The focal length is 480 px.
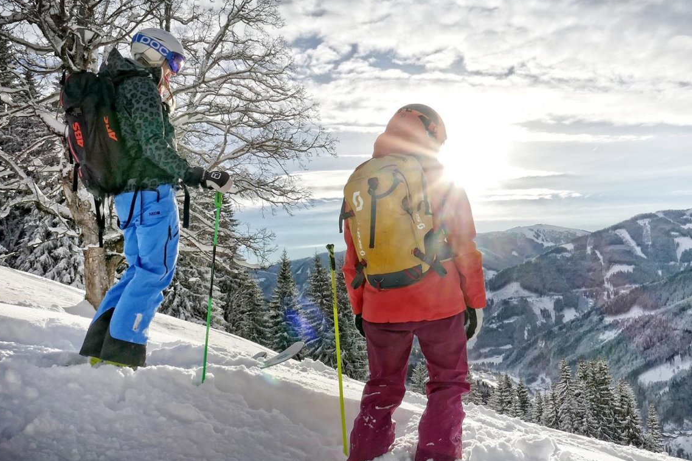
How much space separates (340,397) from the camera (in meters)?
3.69

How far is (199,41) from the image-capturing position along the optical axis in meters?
12.0

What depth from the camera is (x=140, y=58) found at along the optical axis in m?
4.41

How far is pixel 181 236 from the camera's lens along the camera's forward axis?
11393 mm

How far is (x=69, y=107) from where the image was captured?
13.7 ft

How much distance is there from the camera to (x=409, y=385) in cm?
3838

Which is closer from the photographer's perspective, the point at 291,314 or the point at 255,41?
the point at 255,41

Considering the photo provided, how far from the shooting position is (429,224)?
3331mm

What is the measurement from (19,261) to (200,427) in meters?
23.8

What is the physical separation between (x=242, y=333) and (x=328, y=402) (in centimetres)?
2927

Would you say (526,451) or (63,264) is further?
(63,264)

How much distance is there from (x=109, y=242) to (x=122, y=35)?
14.2ft

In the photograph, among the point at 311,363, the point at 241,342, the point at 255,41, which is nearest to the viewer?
the point at 311,363

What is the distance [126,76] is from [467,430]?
4.13 m

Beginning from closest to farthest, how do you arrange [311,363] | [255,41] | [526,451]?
[526,451]
[311,363]
[255,41]

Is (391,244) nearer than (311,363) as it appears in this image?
Yes

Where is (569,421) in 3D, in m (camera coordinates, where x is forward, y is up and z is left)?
(37.13, -15.89, -18.58)

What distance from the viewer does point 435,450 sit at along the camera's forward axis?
3.07m

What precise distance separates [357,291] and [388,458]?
4.02ft

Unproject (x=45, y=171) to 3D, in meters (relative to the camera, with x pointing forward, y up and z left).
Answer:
(10.73, 1.20, 6.25)

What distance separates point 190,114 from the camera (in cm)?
1136

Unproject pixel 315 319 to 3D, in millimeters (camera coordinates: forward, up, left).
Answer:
(30042, -5661, 1845)

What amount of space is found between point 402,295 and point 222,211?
2048 cm
